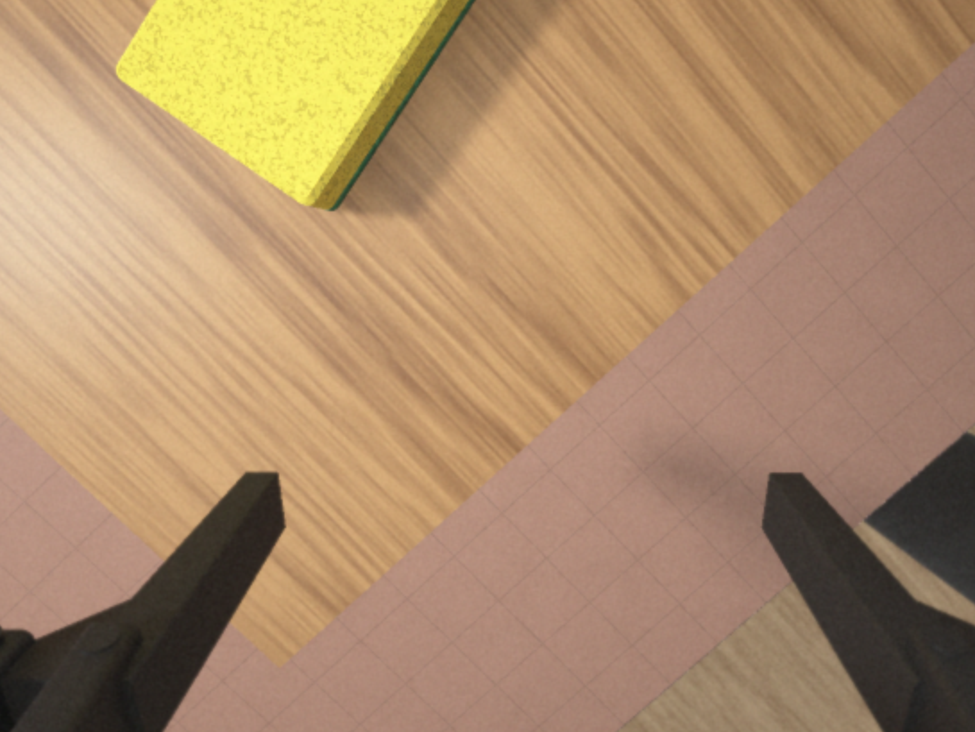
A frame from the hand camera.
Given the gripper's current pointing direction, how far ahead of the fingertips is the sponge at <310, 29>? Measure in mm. 79mm
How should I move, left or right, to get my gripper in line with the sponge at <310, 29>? left
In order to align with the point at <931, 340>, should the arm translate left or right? right
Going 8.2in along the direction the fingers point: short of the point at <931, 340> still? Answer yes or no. no
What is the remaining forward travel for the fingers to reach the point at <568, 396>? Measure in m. 0.088m
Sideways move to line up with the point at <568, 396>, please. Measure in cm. 1.5cm right
